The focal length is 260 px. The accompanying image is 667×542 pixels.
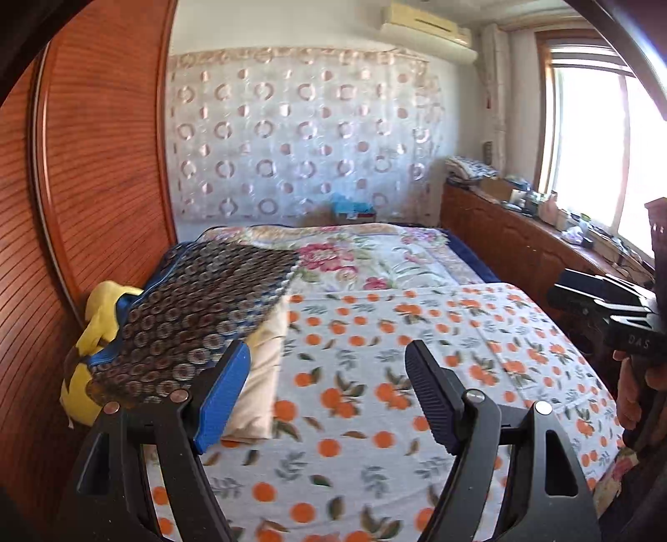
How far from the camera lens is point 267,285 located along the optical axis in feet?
0.920

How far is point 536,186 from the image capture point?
1374 millimetres

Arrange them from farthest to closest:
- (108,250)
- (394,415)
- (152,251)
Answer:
1. (152,251)
2. (108,250)
3. (394,415)

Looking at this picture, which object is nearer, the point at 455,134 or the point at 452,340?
the point at 452,340

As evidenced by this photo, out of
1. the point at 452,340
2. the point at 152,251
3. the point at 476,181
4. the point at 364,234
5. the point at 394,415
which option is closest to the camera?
the point at 394,415

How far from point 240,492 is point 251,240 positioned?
3.835ft

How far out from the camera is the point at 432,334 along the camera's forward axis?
0.342m

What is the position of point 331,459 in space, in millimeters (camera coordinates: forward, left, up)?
(190, -3, -161)

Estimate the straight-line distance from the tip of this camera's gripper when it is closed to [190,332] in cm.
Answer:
13.2

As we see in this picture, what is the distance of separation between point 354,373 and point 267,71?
2029 mm

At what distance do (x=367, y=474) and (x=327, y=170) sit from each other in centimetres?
198.2

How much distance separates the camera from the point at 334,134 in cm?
173.0

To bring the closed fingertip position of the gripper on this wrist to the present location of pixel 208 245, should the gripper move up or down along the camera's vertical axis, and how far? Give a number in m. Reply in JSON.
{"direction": "up", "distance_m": 0.085}

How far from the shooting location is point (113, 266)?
1.953ft

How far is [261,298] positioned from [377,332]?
17.0 centimetres

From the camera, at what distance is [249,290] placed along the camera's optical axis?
264mm

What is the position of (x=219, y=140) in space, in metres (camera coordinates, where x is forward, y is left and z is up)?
(1.604, 0.809, 1.046)

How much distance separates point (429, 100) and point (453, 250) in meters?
1.376

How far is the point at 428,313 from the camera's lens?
38.4 centimetres

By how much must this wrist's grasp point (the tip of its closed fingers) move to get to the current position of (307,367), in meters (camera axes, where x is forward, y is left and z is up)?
(0.156, 0.024, -0.068)

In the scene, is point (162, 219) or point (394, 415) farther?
point (162, 219)

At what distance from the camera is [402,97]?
5.240 ft

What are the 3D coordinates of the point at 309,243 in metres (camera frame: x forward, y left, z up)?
(1.225, 0.088, 0.173)

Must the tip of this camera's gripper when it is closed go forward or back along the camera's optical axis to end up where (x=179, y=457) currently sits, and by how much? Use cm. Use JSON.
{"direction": "back", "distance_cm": 8.6}

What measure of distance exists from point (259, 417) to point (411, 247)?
1178 millimetres

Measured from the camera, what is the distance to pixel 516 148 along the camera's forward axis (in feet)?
4.775
